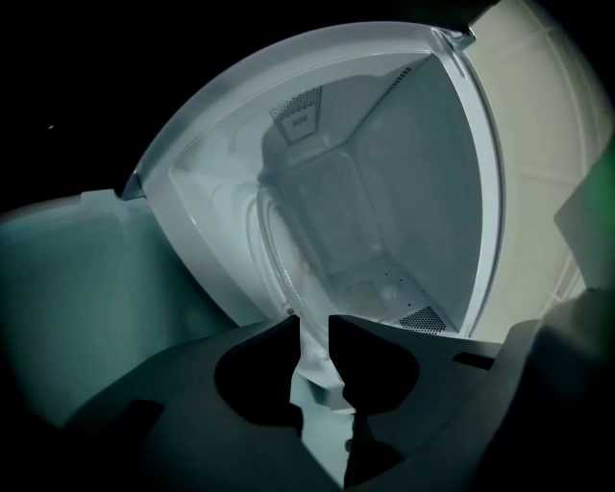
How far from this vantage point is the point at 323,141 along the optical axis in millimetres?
232

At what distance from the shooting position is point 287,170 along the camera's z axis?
27.9cm

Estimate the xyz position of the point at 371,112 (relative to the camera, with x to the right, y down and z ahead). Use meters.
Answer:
(0.084, -0.178, 0.149)

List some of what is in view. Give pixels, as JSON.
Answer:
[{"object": "clear round glass turntable plate", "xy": [280, 269]}]

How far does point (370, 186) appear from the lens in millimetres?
274

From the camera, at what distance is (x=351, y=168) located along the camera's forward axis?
0.285m

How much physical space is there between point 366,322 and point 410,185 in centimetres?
18.7

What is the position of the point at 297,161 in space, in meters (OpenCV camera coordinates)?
(-0.025, -0.163, 0.269)

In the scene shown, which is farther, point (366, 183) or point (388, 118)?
point (366, 183)

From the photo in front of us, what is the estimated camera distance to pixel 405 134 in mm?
128

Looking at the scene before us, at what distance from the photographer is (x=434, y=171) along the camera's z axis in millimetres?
118

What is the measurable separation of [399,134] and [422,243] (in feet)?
0.522

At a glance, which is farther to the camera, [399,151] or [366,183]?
[366,183]

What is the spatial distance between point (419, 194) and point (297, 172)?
229 millimetres

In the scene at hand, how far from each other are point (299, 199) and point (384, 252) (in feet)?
0.799

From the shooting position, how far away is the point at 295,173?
0.288 metres

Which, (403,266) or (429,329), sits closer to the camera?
(429,329)

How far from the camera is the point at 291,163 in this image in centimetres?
26.7
